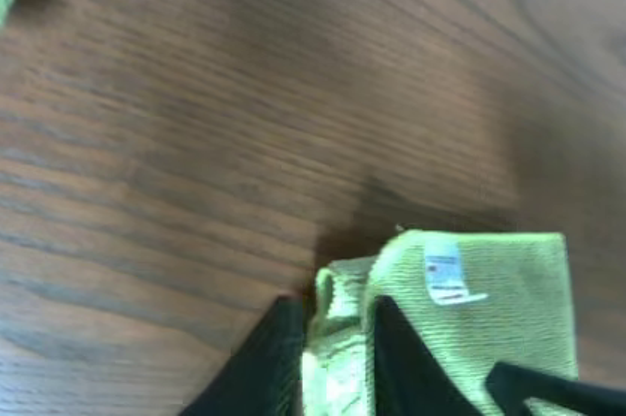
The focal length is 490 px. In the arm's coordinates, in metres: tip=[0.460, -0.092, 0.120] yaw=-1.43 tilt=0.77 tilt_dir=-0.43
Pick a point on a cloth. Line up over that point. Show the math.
Cloth: at (511, 326)
Where the gripper would land: (185, 269)
Gap right in the image ≈ 0.146 m
Gap up in the image ≈ -0.028 m
Image right, in the arm's axes = (cos(yaw), sin(yaw)) = (cos(-1.43), sin(-1.43)) = (0.140, -0.990)
Image up, in the arm's axes = (-sin(yaw), cos(yaw)) = (0.990, 0.140)
Move = gap right × image right + gap up × image up = 0.146 × (0.140, -0.990) + (-0.028) × (0.990, 0.140) = (-0.007, -0.148) m
New position = tip + move = (0.460, -0.092) + (-0.007, -0.148) = (0.453, -0.240) m
Distance to move = √((-0.007)² + (-0.148)²) = 0.148 m
Lined up to begin with (within 0.02 m)? 0.148 ≥ 0.02, so no
